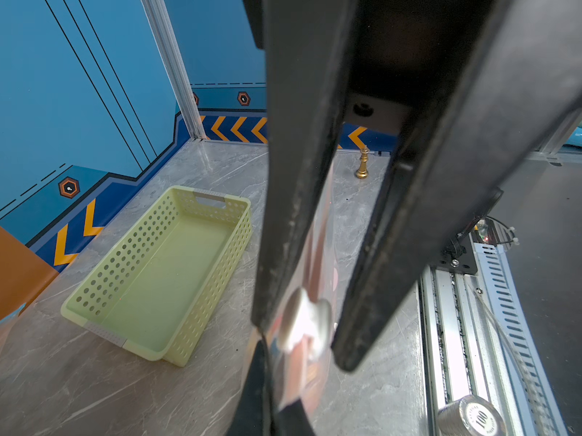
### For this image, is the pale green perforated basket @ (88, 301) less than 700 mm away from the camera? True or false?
True.

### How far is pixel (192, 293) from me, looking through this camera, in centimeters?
45.0 cm.

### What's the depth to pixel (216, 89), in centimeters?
78.1 cm.

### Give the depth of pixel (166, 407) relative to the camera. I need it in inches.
13.4 in.

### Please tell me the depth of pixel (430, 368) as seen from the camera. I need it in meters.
0.371 m.

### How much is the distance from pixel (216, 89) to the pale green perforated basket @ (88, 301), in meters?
0.665 m.

